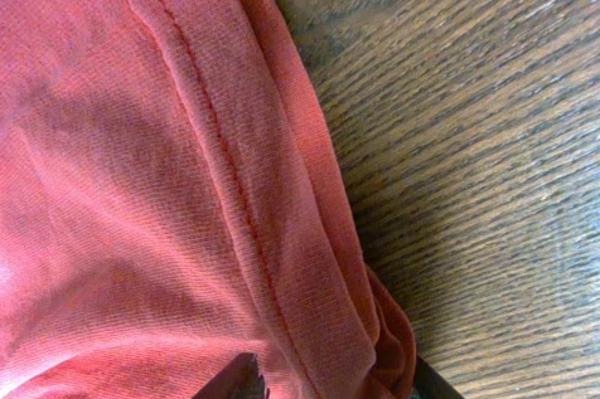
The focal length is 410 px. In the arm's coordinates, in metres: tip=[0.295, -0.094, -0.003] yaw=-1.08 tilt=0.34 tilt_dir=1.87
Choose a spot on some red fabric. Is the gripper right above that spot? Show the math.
Red fabric: pixel (144, 251)
Going straight down, the gripper lands at: (325, 375)
Offset right in the image ≈ -0.045 m
Offset up in the image ≈ 0.026 m
Image right, in the arm's axes = (cos(yaw), sin(yaw)) = (cos(-1.08), sin(-1.08)) = (0.471, -0.882)
Image up, in the arm's axes = (-sin(yaw), cos(yaw)) = (0.882, 0.471)
Move = offset right · image right + offset up · image up = -0.045 · (0.471, -0.882) + 0.026 · (0.882, 0.471) = (0.002, 0.052) m
Goal = tip + move = (0.295, -0.094) + (0.002, 0.052) = (0.297, -0.042) m
Length of the move = √(0.002² + 0.052²) = 0.052 m
Lined up (within 0.02 m)? 0.052 ≥ 0.02, so no
